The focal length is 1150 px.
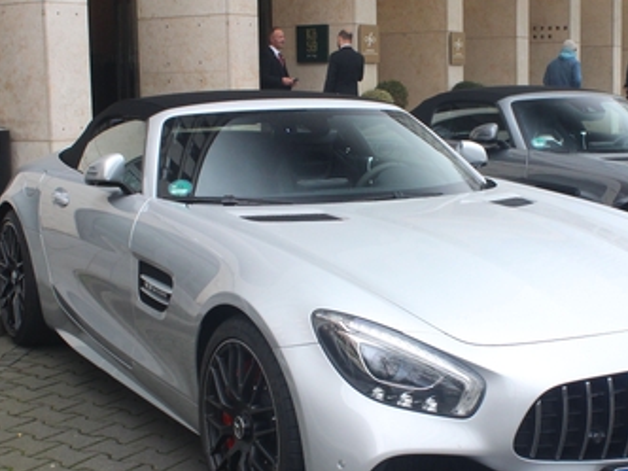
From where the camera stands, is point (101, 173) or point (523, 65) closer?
point (101, 173)

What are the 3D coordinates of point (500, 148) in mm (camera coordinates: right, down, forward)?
(1337, -626, 8171)

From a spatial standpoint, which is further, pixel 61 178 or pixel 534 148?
pixel 534 148

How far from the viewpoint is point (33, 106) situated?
1208 cm

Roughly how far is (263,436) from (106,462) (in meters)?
1.22

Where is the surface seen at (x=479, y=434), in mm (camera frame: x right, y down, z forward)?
(468, 562, 3206)

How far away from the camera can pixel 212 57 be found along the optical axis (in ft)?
46.1

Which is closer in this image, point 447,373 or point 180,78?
point 447,373

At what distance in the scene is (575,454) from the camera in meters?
3.29

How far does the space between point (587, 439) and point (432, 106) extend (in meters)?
5.92

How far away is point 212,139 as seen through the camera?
4.98 meters

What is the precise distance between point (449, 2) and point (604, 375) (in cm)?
1763

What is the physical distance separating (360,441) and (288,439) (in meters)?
0.30

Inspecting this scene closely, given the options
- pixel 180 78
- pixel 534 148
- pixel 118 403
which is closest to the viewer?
pixel 118 403

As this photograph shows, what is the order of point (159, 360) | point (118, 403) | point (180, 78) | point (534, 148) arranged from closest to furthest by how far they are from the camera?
point (159, 360) → point (118, 403) → point (534, 148) → point (180, 78)

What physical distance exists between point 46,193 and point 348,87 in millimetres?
8974

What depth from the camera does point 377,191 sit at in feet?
16.1

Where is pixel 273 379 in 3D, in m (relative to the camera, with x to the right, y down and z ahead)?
(-0.12, 0.44, 3.53)

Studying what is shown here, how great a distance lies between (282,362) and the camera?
137 inches

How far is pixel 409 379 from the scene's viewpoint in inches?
129

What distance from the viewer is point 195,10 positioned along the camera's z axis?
14.2 metres

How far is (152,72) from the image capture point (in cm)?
1487

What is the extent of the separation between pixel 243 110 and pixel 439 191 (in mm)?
961
